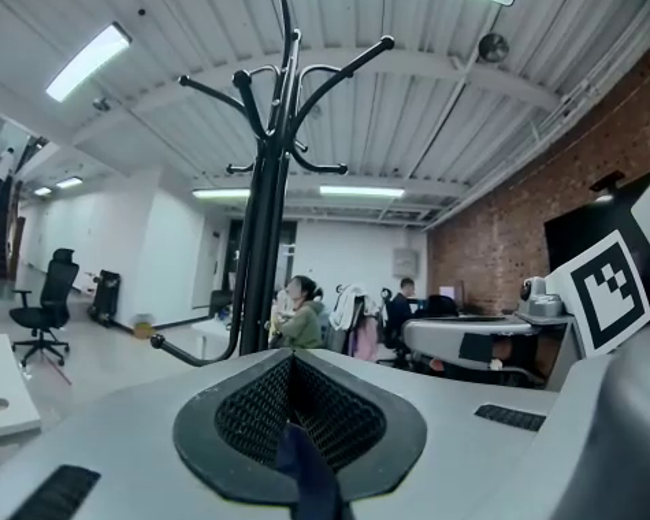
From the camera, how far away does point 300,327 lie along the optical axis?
1.582m

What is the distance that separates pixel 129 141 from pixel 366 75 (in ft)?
10.634

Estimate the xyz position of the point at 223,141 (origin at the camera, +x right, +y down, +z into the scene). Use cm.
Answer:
(-132.0, -161.1, 231.3)

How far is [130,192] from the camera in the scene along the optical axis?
2.532 m

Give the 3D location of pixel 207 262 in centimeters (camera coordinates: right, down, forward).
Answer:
(-252.9, 6.5, 400.8)

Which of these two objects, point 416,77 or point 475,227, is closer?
point 416,77

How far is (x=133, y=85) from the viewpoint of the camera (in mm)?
1118

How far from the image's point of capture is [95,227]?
7.985 ft

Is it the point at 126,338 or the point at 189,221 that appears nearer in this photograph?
the point at 126,338

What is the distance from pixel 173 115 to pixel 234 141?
86.0 cm

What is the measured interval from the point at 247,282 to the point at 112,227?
4.205m

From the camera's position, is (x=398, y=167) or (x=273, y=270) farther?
(x=398, y=167)

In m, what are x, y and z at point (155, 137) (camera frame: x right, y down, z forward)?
(-2.035, -1.525, 1.767)

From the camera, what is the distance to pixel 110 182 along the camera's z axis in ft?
8.456

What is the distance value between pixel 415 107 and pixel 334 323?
7.287 feet

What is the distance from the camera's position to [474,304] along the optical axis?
9.048 feet

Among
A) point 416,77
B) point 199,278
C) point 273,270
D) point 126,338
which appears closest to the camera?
point 273,270

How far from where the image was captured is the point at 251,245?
0.267 m

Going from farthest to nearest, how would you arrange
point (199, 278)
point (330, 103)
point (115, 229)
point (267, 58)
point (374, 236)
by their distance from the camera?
point (374, 236)
point (199, 278)
point (115, 229)
point (330, 103)
point (267, 58)

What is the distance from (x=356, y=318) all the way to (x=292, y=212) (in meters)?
3.295

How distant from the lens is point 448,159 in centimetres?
255.6

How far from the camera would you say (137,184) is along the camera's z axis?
2552 mm

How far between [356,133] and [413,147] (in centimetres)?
77.4
